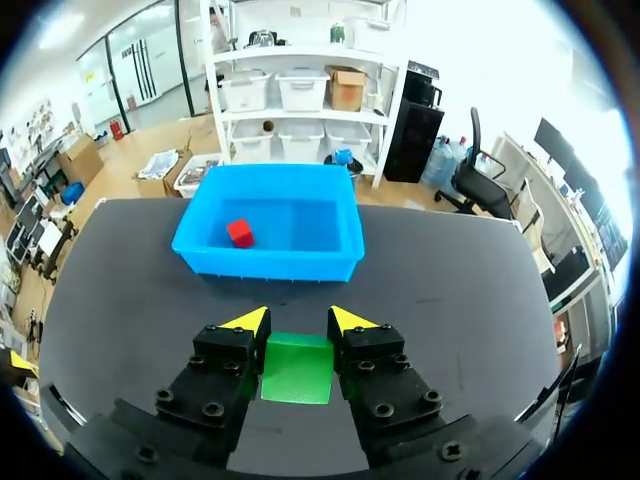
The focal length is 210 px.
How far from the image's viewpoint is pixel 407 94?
1159 millimetres

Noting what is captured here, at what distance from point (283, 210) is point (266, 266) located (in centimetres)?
13.1

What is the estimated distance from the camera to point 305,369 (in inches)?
3.19

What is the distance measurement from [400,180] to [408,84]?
801mm

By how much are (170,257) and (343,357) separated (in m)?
0.314

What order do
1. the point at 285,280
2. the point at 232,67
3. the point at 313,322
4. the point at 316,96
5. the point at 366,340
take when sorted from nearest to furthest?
the point at 366,340 → the point at 313,322 → the point at 285,280 → the point at 316,96 → the point at 232,67

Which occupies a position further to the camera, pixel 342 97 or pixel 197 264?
pixel 342 97

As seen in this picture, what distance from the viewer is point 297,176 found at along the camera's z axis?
32.7cm

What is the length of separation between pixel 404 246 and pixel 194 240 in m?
0.313

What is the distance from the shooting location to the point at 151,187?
4.012 feet

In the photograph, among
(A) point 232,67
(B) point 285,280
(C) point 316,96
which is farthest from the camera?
(A) point 232,67

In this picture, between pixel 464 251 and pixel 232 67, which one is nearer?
pixel 464 251

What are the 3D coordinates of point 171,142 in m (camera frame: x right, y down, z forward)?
(-1.650, -1.103, 1.993)

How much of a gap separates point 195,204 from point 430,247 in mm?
370

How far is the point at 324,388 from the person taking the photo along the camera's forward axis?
3.00 inches

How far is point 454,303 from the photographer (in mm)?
246

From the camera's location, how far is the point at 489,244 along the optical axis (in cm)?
31.6

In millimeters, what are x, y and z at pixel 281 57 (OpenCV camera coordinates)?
(-196, -1298, 1146)

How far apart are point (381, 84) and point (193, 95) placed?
278.7 centimetres

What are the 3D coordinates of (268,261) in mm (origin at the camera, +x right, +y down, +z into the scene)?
(-44, 31, 230)

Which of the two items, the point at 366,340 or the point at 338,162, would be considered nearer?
the point at 366,340

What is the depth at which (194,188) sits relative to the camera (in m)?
1.234

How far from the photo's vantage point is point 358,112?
1.109 metres
